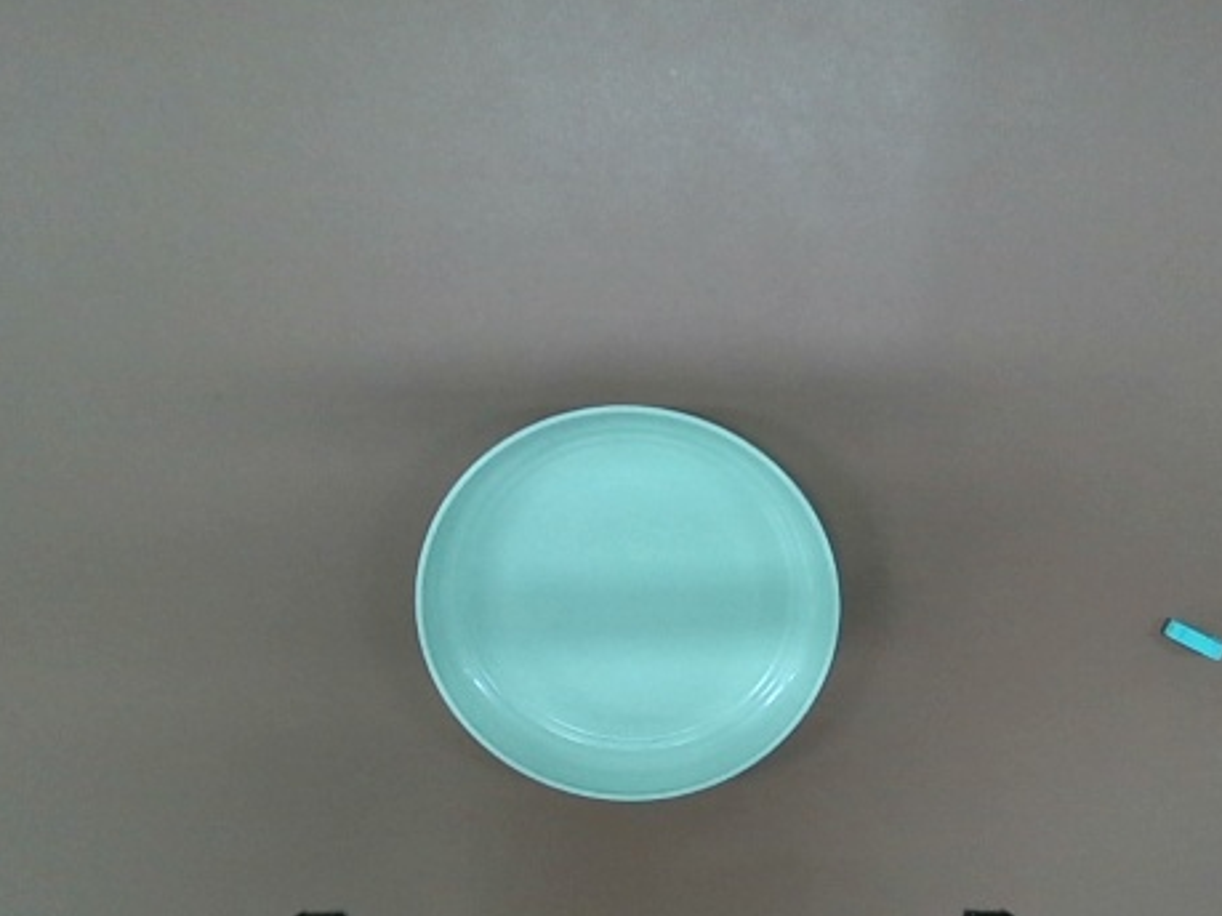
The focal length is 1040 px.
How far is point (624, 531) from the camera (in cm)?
49.8
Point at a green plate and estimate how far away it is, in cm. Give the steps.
Pixel: (629, 587)
Endpoints: (416, 604), (837, 604)
Size in pixels = 837 - 416 = 421 px
Actual size ≈ 19.9 cm
Distance from the camera = focal length · actual size / size in pixels = 1040 · 19.9 / 421 = 49.2 cm
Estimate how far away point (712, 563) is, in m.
0.504
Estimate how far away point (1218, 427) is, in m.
0.496
